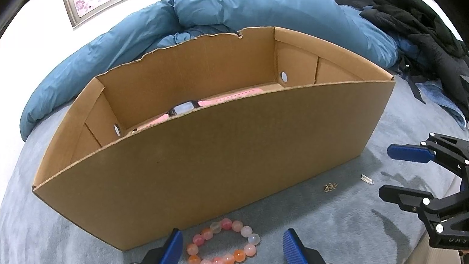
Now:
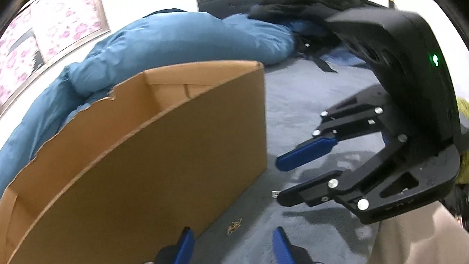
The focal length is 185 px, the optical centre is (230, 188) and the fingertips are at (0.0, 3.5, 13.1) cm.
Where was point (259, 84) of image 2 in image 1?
[391, 94]
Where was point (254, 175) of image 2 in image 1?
[348, 158]
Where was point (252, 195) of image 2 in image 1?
[345, 171]
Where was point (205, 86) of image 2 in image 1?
[342, 69]
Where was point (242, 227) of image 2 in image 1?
[335, 190]
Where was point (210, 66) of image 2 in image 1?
[353, 57]
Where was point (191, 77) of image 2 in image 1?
[330, 55]
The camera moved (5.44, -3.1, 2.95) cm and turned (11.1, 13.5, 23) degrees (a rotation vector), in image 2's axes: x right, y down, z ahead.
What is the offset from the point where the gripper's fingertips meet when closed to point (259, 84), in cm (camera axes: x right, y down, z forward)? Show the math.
Match in image 1: (391, 94)
Lens distortion: too large to triangulate
Depth: about 12.1 cm
Right of the camera: about 2.2 cm
Down from the camera: about -7.7 cm
Offset = (right, down, depth) - fingertips = (2.2, -7.7, 12.1) - (0.0, 3.5, 13.1) = (2.2, -11.2, -1.0) cm
Would closing now pinch that exact spot? no
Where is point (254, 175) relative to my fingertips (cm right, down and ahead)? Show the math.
Match in image 1: (348, 158)
Lens distortion: too large to triangulate
Depth: about 18.2 cm
Right of the camera = (x - centre x) * depth / focal length = (254 - 230) * 18.2 / 185 = 2.4 cm
Down from the camera = (y - centre y) * depth / focal length = (175 - 188) * 18.2 / 185 = -1.3 cm
Offset = (right, down, depth) - fingertips = (2.4, -1.3, 18.2) - (0.0, 3.5, 13.1) = (2.4, -4.8, 5.1) cm
Would closing now pinch that exact spot? no
